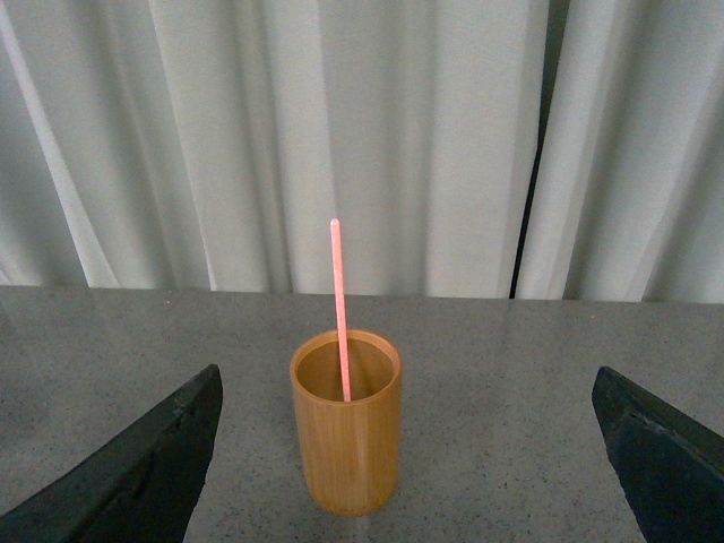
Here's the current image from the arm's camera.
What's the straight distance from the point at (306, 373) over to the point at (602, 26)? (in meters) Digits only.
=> 0.447
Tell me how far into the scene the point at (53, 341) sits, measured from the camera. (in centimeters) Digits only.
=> 56.4
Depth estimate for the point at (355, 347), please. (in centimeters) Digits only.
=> 35.8
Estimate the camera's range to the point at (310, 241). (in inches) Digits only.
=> 24.0
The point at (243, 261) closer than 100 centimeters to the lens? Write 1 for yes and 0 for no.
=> 1
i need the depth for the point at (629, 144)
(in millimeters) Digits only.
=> 544
